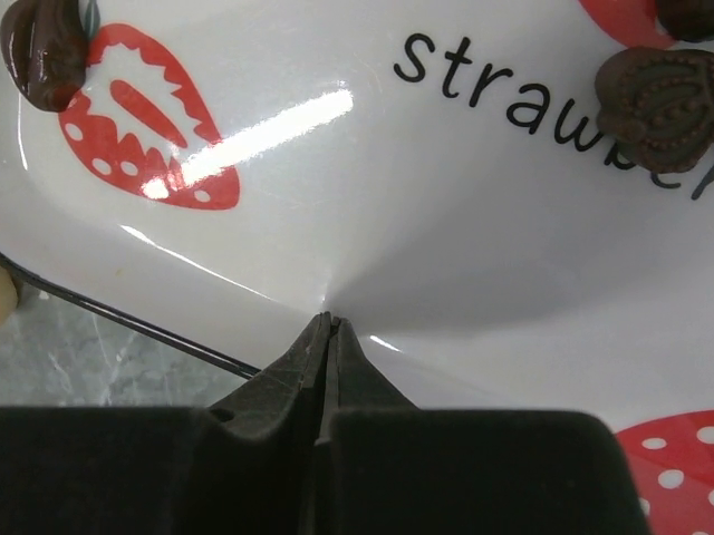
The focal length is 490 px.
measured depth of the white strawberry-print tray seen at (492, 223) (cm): 13
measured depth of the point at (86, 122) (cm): 14
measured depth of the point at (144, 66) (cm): 13
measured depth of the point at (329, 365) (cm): 10
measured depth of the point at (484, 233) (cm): 13
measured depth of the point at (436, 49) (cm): 12
